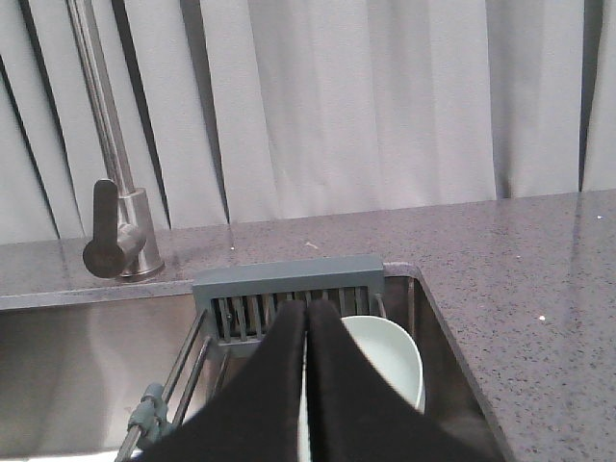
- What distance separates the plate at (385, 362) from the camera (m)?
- 0.340 m
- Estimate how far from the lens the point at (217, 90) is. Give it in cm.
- 58.7 cm
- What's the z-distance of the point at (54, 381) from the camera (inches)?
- 20.8 in
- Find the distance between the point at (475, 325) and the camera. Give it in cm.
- 35.7 cm
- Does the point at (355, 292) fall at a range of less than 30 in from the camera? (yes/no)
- yes
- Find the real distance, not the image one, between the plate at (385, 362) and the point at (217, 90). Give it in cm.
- 39.4 cm
